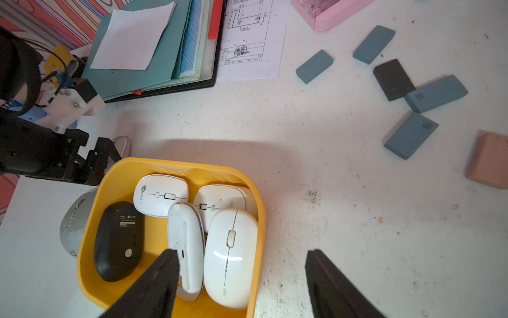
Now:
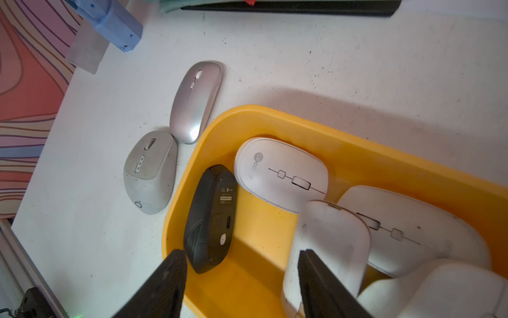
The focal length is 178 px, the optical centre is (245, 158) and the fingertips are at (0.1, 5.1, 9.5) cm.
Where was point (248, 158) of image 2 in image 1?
[138, 191]
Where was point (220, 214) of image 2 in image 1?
[121, 234]
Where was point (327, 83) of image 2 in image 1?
[188, 130]
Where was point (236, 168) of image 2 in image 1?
[134, 200]
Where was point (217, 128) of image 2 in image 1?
[111, 177]
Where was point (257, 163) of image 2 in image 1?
[143, 192]
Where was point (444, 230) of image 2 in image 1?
[231, 196]
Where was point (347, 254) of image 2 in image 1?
[185, 228]
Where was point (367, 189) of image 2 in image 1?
[205, 188]
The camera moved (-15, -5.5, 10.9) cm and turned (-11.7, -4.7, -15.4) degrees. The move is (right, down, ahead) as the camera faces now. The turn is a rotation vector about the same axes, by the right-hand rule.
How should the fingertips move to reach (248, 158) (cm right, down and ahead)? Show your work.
Match in image 1: (138, 191)
Lens distortion: small
Without the rotation = (138, 191) rotated by (11.7, 4.7, 15.4) degrees = (157, 128)
Parallax in x = 157 - 248 = -91 px
Pixels from centre = 157 - 245 = -88 px
Depth = (focal length * move right - pixels from centre * move ahead) / parallax = (178 * (-15) - (-88) * 10.9) / (-91) = (-2670 - (-959.2)) / (-91) = -1710.8 / (-91) = 18.8 cm
Right of the camera = (x - centre x) * depth / focal length = (248 - 245) * 18.8 / 178 = 0.3 cm
Down from the camera = (y - centre y) * depth / focal length = (158 - 158) * 18.8 / 178 = 0.0 cm
From the fingertips = (right, down, depth) - fingertips = (0.3, 0.0, 18.8) - (0.1, 5.1, 9.5) = (0.2, -5.1, 9.3) cm
Between the fingers? no
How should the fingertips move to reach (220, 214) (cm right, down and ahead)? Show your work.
Match in image 1: (121, 234)
Lens distortion: small
Without the rotation = (121, 234) rotated by (11.7, 4.7, 15.4) degrees = (137, 162)
Parallax in x = 137 - 220 = -83 px
Pixels from centre = 137 - 245 = -108 px
Depth = (focal length * move right - pixels from centre * move ahead) / parallax = (178 * (-15) - (-108) * 10.9) / (-83) = (-2670 - (-1177.2)) / (-83) = -1492.8 / (-83) = 18.0 cm
Right of the camera ≈ -2.5 cm
Down from the camera ≈ 5.2 cm
From the fingertips = (right, down, depth) - fingertips = (-2.5, 5.2, 18.0) - (0.1, 5.1, 9.5) = (-2.6, 0.1, 8.5) cm
Between the fingers? no
